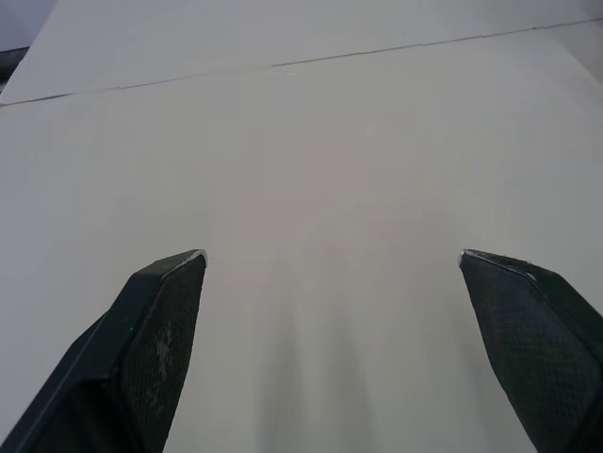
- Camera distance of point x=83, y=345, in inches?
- About 2.3 in.
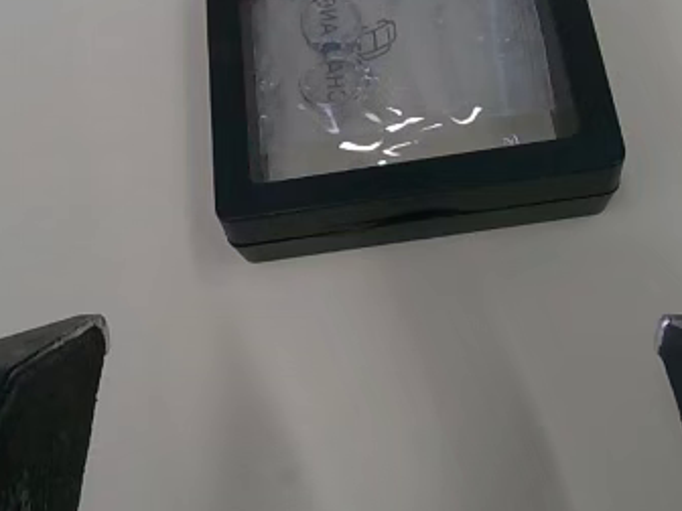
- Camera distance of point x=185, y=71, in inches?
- About 6.7 in.
